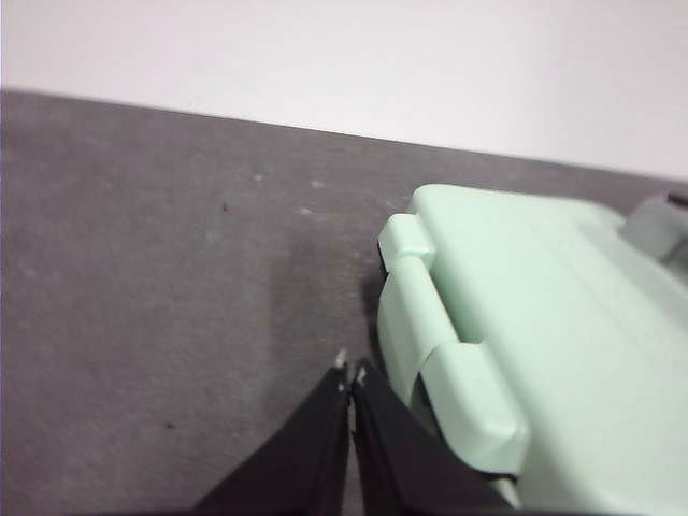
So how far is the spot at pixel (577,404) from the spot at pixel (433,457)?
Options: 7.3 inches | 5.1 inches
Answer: 5.1 inches
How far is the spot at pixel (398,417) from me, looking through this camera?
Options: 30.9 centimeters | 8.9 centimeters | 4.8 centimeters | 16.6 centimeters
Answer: 8.9 centimeters
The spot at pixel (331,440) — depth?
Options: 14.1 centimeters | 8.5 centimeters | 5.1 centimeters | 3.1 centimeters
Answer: 8.5 centimeters
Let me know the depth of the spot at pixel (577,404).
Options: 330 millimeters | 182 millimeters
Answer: 182 millimeters
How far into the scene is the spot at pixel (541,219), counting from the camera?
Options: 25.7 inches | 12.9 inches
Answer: 12.9 inches
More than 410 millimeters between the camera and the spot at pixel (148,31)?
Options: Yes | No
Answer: Yes
